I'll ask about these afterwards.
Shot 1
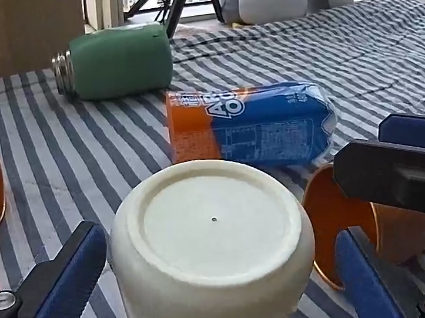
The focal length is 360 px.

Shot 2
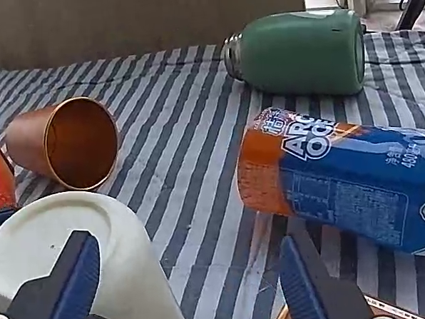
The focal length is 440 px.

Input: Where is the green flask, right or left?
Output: right
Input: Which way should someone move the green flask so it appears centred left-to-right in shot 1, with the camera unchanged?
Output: right
